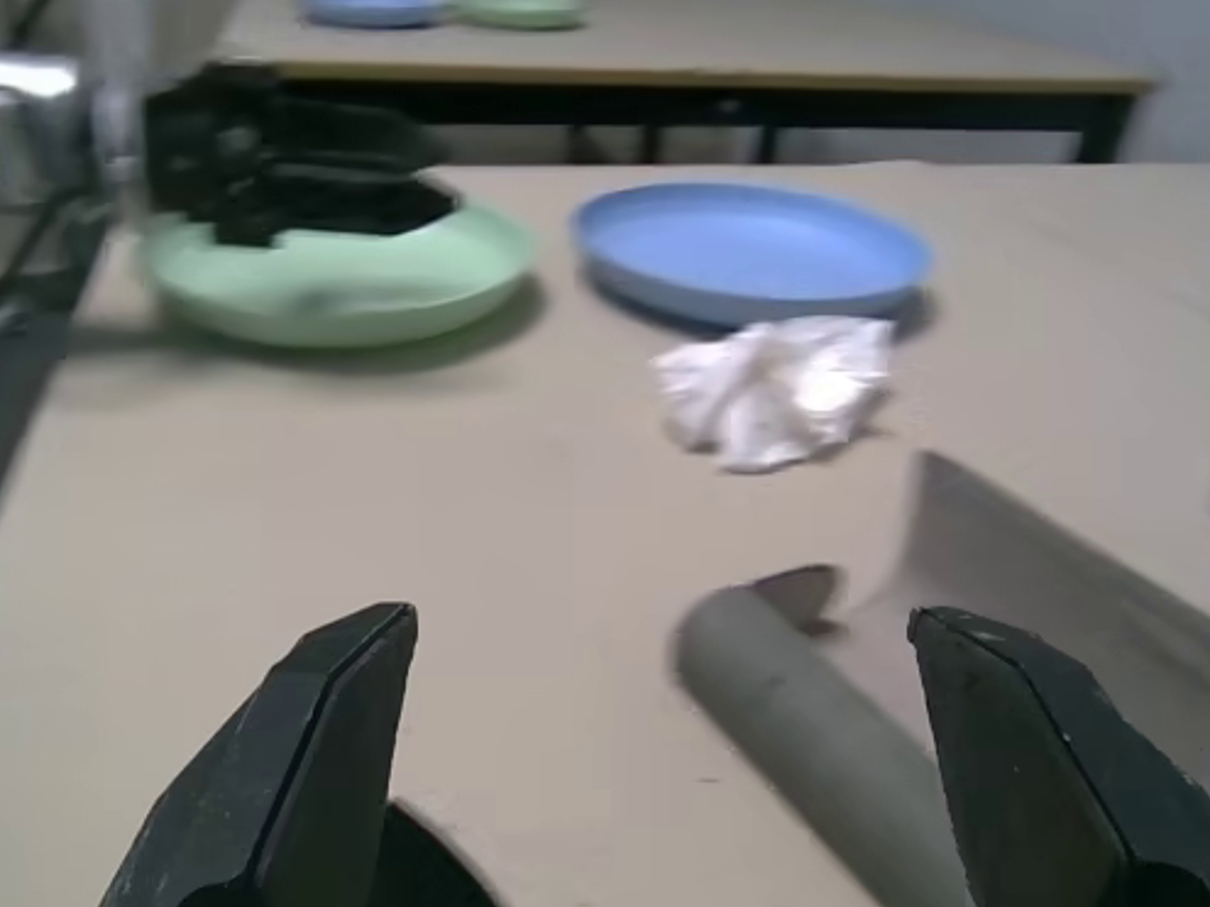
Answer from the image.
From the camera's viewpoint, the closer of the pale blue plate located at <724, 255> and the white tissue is the white tissue.
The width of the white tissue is 5cm.
